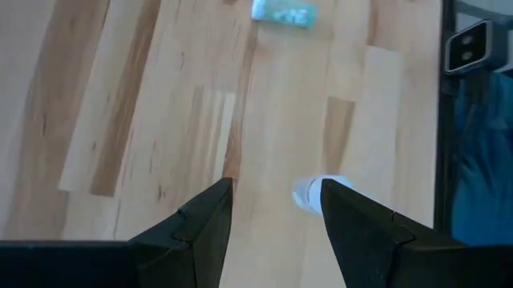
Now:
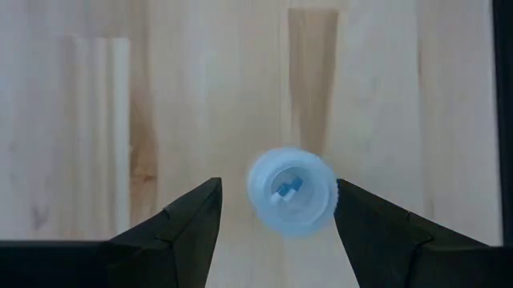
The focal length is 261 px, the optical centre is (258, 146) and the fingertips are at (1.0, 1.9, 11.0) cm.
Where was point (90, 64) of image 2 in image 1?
[211, 105]
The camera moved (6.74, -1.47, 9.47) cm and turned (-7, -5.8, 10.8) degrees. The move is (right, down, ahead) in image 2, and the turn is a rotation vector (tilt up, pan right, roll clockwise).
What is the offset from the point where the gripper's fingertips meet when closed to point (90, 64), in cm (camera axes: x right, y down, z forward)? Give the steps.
Same point in image 1: (211, 105)
Lens distortion: small
With the camera's turn undone = (211, 105) rotated by (7, 5.8, -10.8) degrees = (227, 80)
Parallax in x = 227 - 90 = 137 px
Pixels from centre = 227 - 258 = -31 px
Depth = (focal length · move right - pixels from centre · move ahead) / parallax = (261 · 6.74 - (-31) · 9.47) / 137 = (1759.14 - (-293.57)) / 137 = 2052.71 / 137 = 15.0 cm
Right of the camera ≈ -9.8 cm
Down from the camera ≈ -4.8 cm
From the fingertips = (right, down, depth) - fingertips = (-9.8, -4.8, 15.0) - (1.0, 1.9, 11.0) = (-10.8, -6.7, 4.0) cm
Between the fingers? no
